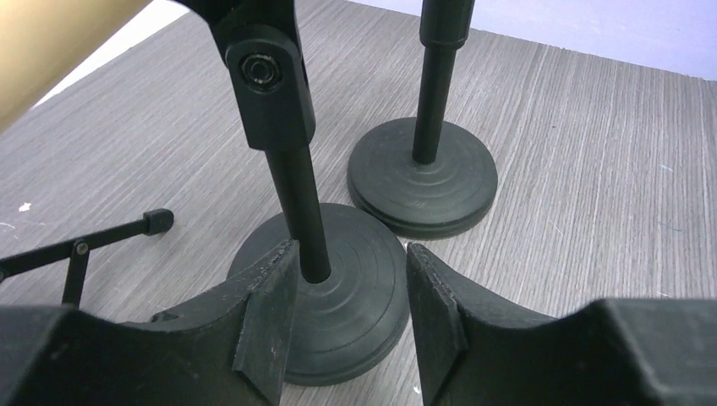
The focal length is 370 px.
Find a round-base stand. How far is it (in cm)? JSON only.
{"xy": [429, 200], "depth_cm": 24.2}
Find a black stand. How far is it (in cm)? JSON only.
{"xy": [352, 298], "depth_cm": 20.5}
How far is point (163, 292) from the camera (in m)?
0.226
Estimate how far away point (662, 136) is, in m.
0.297
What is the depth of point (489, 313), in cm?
7.5
